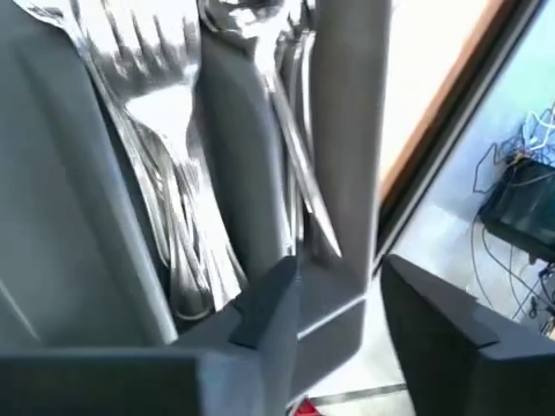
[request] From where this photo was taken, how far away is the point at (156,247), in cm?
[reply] approx. 18.3 centimetres
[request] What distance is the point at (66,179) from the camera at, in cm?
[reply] approx. 15.3 centimetres
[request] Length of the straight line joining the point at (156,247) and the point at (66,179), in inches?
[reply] approx. 1.9 inches
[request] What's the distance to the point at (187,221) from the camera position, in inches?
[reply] approx. 7.2 inches
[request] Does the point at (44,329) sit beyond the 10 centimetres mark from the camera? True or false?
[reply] true
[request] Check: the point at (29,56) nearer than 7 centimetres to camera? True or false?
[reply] false
